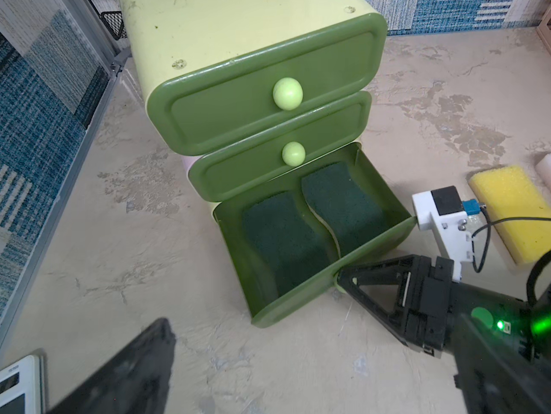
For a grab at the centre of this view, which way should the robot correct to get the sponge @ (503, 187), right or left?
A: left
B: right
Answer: B: right
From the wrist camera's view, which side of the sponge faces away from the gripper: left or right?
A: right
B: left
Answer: A: right
